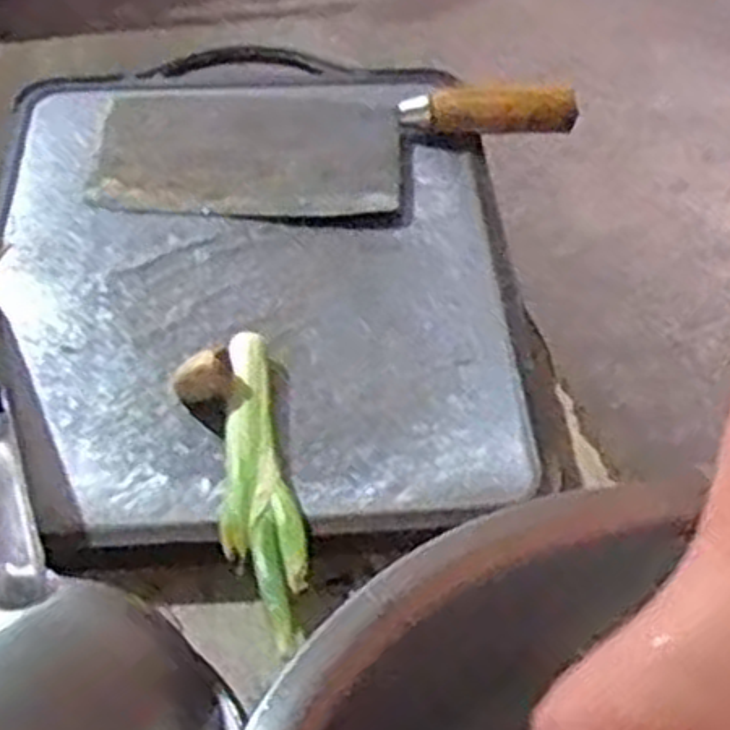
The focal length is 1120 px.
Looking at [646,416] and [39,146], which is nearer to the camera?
[39,146]

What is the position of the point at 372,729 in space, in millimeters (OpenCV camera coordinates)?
(3, 127, 401)

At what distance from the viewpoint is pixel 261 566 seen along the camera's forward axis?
49.3 centimetres

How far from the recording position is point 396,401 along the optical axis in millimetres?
573

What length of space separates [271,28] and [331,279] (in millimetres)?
1296

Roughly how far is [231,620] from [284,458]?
3.16 inches

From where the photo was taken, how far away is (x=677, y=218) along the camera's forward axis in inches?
57.45

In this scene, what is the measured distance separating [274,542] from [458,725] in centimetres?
11.8

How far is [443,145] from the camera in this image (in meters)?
0.70

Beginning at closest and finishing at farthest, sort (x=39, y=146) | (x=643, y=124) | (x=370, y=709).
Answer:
(x=370, y=709), (x=39, y=146), (x=643, y=124)

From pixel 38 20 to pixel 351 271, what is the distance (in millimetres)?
1473

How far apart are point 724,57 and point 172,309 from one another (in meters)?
1.39

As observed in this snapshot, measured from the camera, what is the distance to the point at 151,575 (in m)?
0.52

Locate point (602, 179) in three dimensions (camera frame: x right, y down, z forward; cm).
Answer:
(31.9, -24.9, 149.2)

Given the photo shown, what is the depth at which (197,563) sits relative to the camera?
525 mm

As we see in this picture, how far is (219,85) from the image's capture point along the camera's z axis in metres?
0.74

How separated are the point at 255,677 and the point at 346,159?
12.80 inches

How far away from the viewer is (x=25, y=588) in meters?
0.40

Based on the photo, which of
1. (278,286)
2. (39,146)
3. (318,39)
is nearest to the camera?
(278,286)

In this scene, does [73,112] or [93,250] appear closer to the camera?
[93,250]

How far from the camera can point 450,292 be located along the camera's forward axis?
2.062 ft

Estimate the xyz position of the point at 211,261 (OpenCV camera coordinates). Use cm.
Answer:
(-8.7, -5.8, 63.4)
